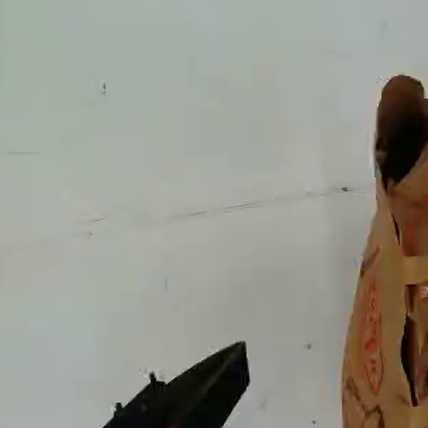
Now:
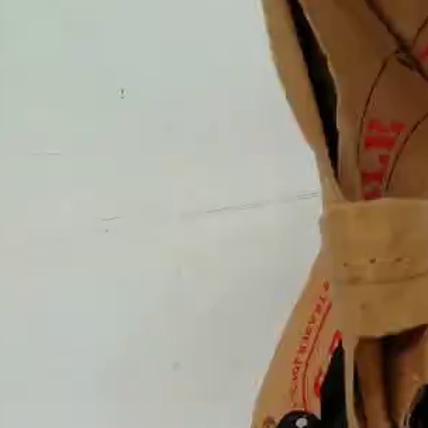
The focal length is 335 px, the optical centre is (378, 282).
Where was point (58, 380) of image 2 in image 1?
[40, 391]
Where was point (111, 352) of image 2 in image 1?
[95, 362]
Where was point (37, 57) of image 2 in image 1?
[15, 51]
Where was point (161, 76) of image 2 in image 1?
[144, 70]
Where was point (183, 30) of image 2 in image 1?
[167, 21]
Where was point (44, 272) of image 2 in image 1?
[24, 278]
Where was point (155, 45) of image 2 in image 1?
[138, 37]
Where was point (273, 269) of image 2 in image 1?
[264, 274]
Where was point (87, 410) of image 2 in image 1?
[71, 422]
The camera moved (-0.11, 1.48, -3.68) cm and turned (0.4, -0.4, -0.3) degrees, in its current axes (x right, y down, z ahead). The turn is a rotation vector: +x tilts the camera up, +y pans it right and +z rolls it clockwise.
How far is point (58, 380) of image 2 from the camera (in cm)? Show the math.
In image 1: (40, 391)
Lens distortion: too large to triangulate
Depth ≈ 77.9 cm
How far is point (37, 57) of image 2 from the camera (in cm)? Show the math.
In image 1: (15, 51)
Lens distortion: too large to triangulate
Depth ≈ 77.1 cm
